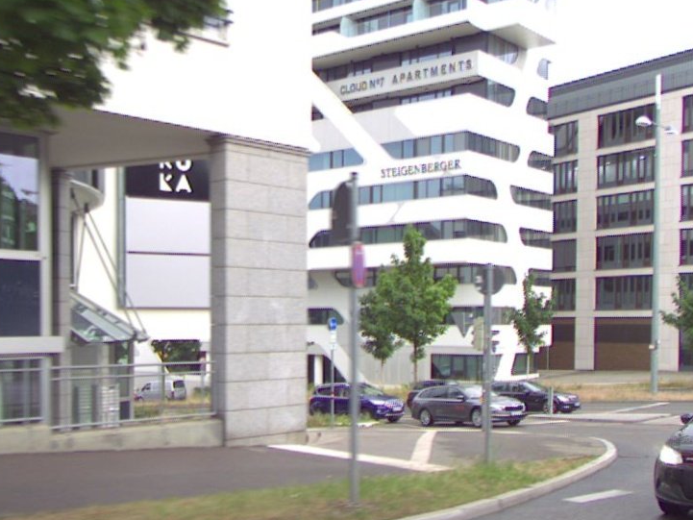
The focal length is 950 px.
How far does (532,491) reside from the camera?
37.0ft

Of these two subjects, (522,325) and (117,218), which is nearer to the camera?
(117,218)

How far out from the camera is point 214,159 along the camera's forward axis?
633 inches

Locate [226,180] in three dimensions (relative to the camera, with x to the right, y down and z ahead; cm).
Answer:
(-202, -128, 1596)

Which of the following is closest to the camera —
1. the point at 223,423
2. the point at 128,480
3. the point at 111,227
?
the point at 128,480

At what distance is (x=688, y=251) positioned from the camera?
84031mm

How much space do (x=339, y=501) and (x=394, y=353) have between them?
68912 mm

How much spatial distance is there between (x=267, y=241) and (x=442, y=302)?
36209mm

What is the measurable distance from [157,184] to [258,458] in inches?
611

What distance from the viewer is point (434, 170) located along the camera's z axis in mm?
72920

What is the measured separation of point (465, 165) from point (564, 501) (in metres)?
61.6

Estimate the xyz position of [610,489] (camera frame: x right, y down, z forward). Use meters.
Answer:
(3.15, 2.71, 12.17)

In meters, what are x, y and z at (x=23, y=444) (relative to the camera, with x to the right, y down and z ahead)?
(-4.47, 2.45, 12.60)

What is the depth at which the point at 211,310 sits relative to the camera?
16.0 meters

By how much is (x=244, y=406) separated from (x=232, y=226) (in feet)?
9.57

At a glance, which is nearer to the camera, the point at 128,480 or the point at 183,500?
the point at 183,500

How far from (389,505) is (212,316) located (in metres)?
7.58

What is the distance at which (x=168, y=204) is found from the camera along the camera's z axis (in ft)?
92.5

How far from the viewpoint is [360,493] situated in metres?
9.67

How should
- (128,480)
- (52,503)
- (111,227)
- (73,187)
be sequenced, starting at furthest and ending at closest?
(111,227), (73,187), (128,480), (52,503)

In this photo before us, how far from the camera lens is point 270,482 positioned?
10.6 metres

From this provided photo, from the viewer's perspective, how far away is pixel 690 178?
84.0 meters

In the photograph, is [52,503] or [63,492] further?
[63,492]
